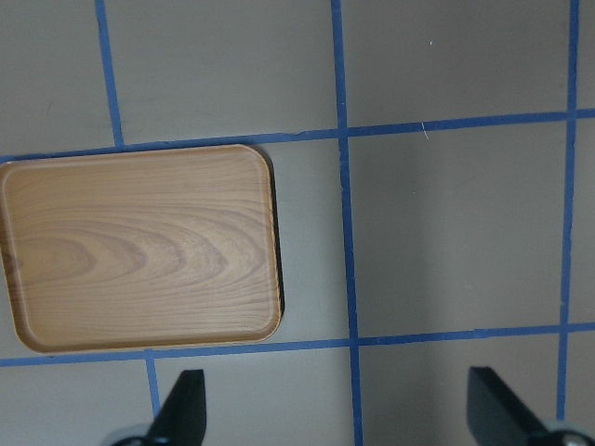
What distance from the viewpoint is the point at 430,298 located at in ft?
1.616

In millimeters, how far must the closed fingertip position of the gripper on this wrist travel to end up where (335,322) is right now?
345

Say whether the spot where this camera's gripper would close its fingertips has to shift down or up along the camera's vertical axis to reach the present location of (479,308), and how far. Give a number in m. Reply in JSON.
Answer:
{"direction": "down", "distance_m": 0.041}

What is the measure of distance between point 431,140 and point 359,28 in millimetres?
140

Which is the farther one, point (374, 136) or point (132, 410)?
point (132, 410)

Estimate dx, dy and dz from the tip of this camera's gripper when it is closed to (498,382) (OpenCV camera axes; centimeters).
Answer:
(5.0, -0.9, -2.7)

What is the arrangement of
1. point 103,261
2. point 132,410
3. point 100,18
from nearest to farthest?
point 100,18 → point 103,261 → point 132,410

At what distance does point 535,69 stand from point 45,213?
1.819 ft

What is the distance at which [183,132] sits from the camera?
466 millimetres

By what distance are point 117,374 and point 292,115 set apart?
369 mm

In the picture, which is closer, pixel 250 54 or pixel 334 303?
pixel 250 54

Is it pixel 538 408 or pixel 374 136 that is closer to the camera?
pixel 374 136

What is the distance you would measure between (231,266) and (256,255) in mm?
30

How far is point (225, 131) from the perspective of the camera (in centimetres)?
46.5

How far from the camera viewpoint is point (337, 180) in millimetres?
471

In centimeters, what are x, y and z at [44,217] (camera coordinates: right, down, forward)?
(-29.0, -0.5, 48.3)

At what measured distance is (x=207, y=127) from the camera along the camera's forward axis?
46.4 centimetres

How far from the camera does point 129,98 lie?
0.461 metres

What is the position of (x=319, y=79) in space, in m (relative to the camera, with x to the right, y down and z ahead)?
(0.019, -0.151, 0.454)

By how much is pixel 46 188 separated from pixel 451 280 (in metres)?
0.466

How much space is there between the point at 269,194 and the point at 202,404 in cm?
34.1

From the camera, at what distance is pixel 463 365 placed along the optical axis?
0.506 m

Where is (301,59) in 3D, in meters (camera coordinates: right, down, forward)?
(0.000, -0.170, 0.451)

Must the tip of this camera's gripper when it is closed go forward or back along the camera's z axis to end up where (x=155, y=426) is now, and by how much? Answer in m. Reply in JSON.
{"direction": "back", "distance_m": 0.047}

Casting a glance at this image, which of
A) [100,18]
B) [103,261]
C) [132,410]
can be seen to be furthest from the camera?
[132,410]

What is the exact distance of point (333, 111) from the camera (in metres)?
0.459

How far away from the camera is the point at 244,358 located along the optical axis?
50.9cm
